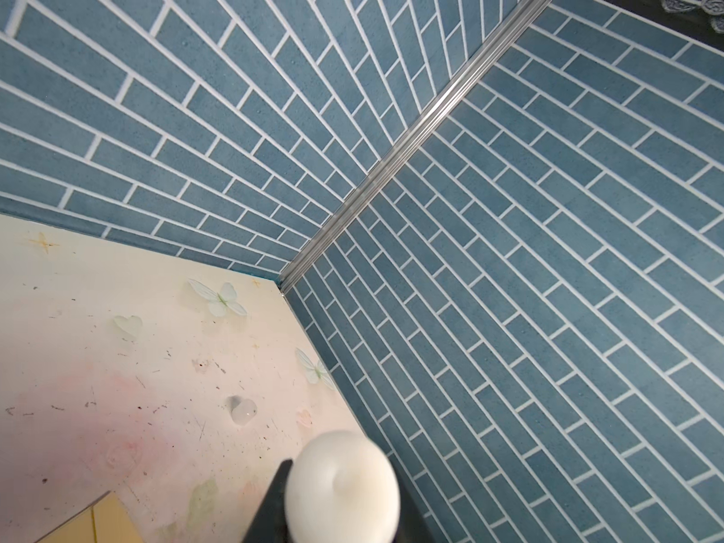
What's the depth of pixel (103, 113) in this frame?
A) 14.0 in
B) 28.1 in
A
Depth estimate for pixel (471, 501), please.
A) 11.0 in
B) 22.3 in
B
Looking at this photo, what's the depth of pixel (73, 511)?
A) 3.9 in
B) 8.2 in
B
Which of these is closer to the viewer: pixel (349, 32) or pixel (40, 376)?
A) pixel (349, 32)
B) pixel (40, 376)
B
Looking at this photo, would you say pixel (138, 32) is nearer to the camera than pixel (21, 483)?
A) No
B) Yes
A
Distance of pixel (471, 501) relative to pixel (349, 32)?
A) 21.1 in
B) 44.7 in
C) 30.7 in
C
